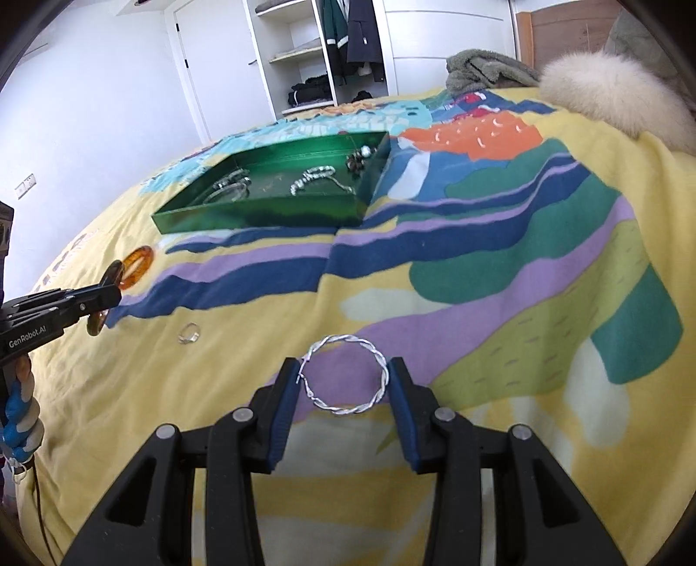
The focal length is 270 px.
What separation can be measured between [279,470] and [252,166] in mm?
467

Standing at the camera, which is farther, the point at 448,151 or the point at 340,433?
the point at 448,151

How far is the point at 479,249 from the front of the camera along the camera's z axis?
0.165 metres

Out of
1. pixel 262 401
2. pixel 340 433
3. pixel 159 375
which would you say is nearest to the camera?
pixel 262 401

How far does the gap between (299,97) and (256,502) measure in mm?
1855

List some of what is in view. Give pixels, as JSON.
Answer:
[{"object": "twisted silver bracelet", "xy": [385, 370]}]

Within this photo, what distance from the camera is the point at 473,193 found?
0.672 feet

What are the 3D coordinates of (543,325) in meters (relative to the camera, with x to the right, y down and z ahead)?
(0.100, 0.016, 0.106)

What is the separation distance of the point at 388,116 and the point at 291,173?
1.173 feet

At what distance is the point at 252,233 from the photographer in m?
0.254

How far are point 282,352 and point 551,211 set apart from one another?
0.203 metres

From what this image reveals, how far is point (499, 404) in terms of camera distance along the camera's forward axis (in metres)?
0.094

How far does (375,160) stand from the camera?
260 mm

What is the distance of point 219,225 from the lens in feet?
0.892

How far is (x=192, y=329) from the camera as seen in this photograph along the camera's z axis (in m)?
0.179

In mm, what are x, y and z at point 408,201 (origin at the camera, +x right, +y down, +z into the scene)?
(57, -81, 222)

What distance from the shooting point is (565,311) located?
103 millimetres

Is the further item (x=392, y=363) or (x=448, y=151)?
(x=448, y=151)
